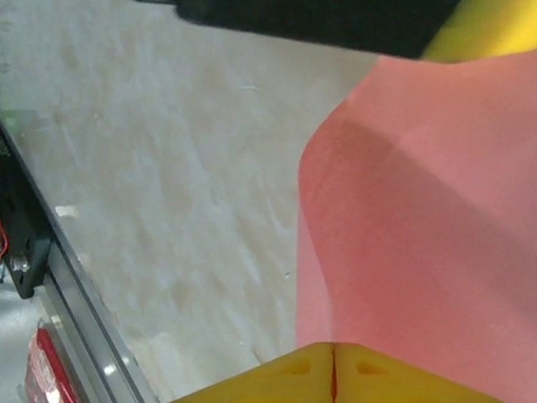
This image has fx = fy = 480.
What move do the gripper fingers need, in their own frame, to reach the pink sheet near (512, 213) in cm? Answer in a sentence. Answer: In the tool frame, the pink sheet near (512, 213) is offset from the fingertips by 4.0 centimetres to the right, 2.0 centimetres up and 2.6 centimetres forward.
